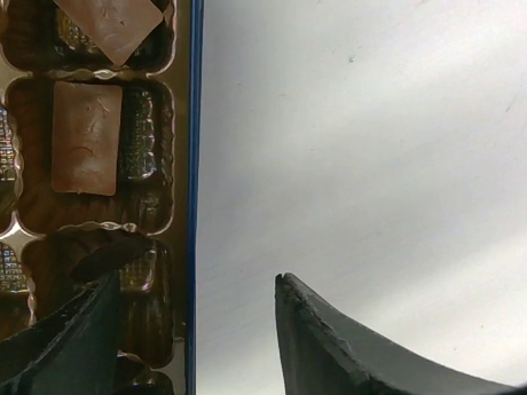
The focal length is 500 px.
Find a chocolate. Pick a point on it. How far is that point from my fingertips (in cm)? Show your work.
Where the fingertips would meet: pixel (197, 283), depth ≈ 15.0 cm
Chocolate: pixel (85, 102), depth ≈ 15.1 cm
Ahead = object depth - fingertip depth = 15.1 - 15.0 = 0.1 cm
Right of the fingertips ≈ -3.4 cm
Down from the fingertips ≈ -5.5 cm
Straight-line distance = √(ahead² + right² + down²) = √(0.1² + (-3.4)² + (-5.5)²) = 6.5 cm
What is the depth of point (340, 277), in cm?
20.9
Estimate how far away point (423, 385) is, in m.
0.067
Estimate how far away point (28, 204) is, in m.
0.147
